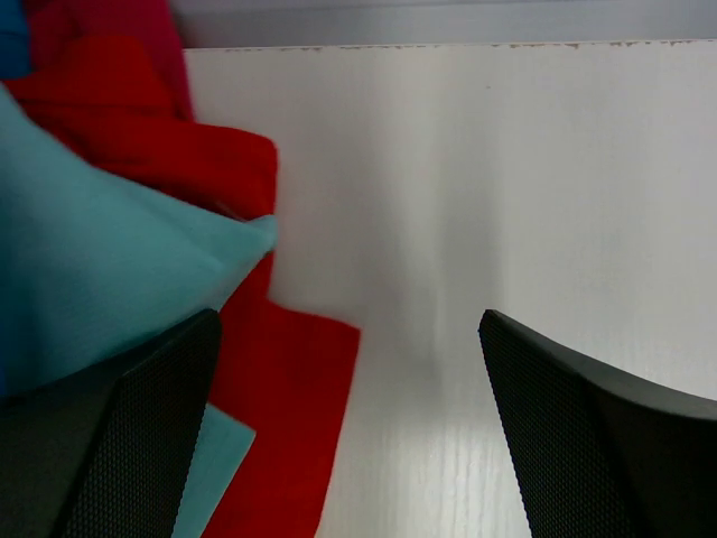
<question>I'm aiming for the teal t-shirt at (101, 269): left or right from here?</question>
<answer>left</answer>
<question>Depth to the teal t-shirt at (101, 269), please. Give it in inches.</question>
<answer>4.3</answer>
